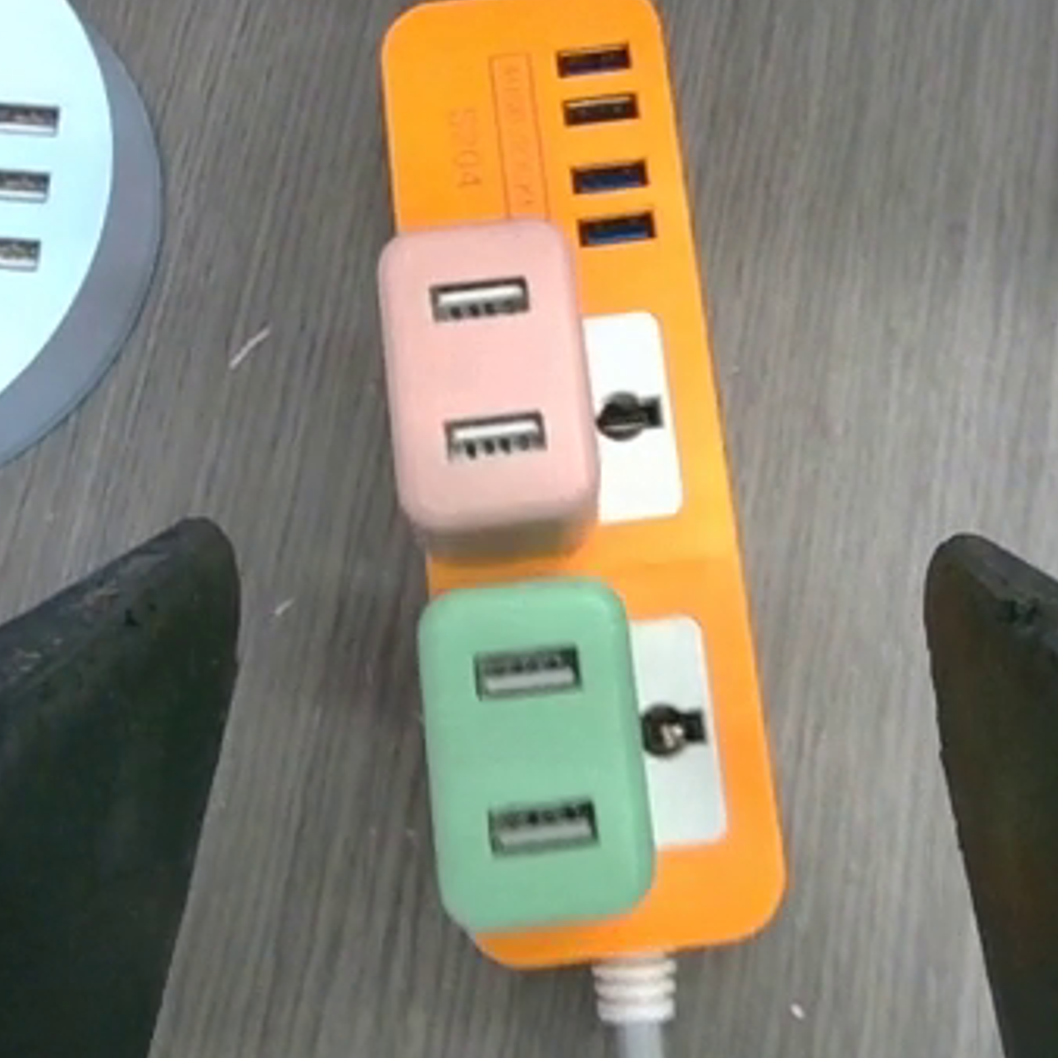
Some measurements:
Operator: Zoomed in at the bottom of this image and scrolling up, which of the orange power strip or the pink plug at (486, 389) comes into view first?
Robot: The pink plug
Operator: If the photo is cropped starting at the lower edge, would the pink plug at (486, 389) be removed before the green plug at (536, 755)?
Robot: No
